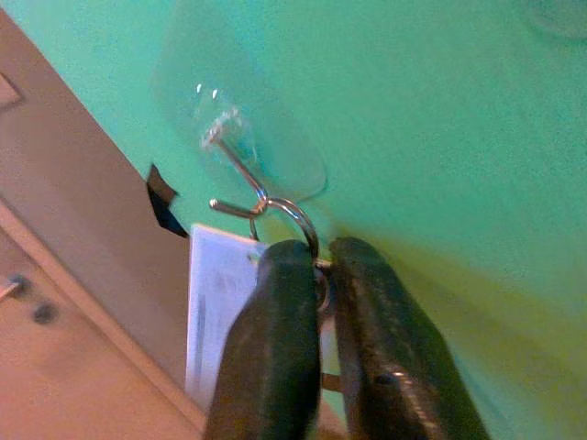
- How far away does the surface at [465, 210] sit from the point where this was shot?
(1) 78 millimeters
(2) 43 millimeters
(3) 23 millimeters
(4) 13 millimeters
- 1
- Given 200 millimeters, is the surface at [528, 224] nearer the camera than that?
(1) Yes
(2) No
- 1
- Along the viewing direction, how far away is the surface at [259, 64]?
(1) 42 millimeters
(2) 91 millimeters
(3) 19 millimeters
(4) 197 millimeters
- 2
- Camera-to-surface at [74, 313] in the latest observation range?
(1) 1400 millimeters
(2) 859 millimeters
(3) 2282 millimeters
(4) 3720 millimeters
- 2
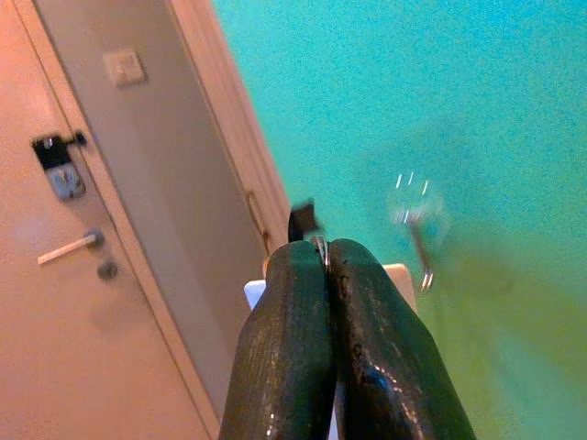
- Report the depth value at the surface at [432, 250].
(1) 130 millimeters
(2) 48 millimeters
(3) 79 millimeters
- 1
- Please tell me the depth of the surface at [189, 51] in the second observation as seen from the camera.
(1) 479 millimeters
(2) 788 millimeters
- 2
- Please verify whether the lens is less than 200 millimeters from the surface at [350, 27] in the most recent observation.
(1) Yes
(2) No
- 1
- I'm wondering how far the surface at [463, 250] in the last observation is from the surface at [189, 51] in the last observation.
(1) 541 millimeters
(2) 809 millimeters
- 2
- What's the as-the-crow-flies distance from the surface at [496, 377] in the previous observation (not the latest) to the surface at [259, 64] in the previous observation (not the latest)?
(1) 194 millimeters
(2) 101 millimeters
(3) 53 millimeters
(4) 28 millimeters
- 2
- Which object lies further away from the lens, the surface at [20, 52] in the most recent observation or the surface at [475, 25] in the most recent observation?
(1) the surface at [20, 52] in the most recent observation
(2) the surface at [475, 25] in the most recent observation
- 1
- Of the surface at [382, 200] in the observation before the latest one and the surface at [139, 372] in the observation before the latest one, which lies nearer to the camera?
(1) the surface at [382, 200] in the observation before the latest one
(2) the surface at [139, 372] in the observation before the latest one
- 1
